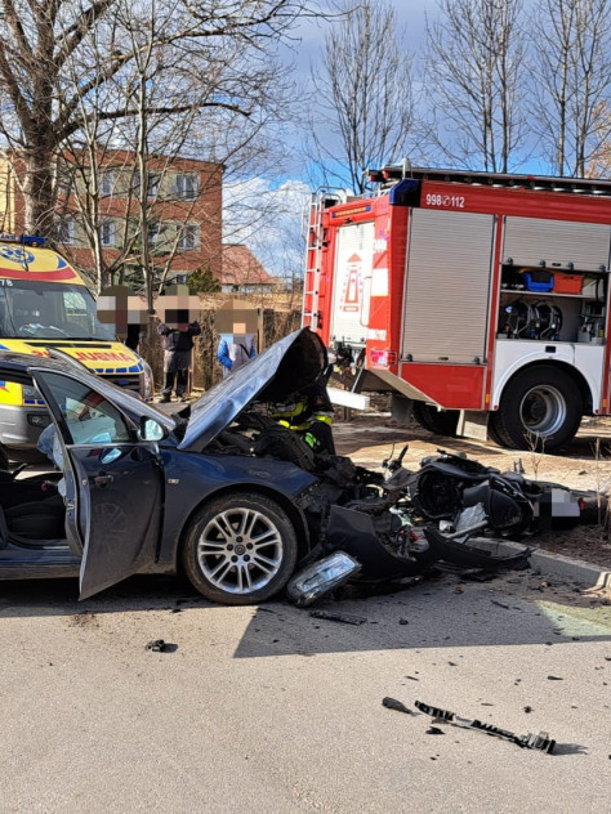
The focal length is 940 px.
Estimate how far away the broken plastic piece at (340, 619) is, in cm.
535.2
